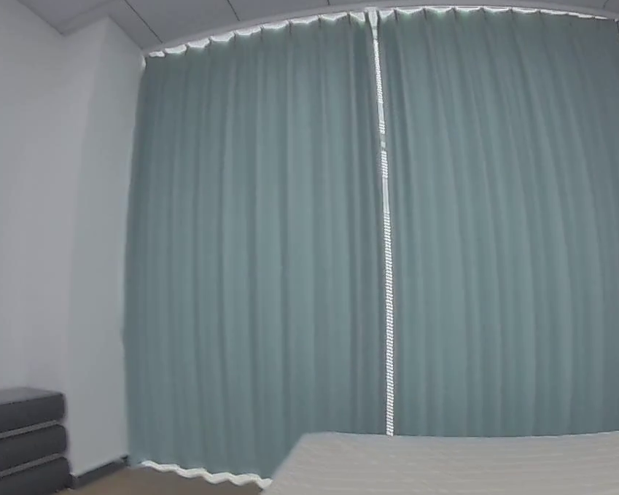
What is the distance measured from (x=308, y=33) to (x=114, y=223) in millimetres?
1748

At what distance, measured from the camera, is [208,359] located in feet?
6.864

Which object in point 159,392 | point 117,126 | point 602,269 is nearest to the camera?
point 602,269

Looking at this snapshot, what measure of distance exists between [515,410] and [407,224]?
1.146 m

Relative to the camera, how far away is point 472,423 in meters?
1.736

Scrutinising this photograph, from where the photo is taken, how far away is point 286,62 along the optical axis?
2.395m

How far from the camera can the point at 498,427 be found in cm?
170.2

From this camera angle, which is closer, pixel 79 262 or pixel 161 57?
pixel 79 262

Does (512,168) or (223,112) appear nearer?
(512,168)

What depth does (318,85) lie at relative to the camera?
2309mm

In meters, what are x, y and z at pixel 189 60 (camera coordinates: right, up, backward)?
(-0.834, 1.363, -2.577)

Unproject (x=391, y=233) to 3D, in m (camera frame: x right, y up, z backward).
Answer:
(0.440, 0.080, -2.027)

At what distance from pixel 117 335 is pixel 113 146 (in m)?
1.216

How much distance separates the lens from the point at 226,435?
78.29 inches

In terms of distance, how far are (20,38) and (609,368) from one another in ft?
13.047

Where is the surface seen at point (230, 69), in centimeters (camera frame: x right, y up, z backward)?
(-52.3, 121.4, -248.2)

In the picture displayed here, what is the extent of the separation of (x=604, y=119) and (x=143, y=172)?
2898 millimetres

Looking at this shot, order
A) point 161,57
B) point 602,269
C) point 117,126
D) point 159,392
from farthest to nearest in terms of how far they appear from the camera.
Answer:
point 161,57 → point 117,126 → point 159,392 → point 602,269

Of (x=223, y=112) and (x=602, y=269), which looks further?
(x=223, y=112)

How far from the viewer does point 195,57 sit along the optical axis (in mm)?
2571

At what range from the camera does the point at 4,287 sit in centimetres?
178.7

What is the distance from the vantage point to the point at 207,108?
2.449 m

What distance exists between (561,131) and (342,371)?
1.866m
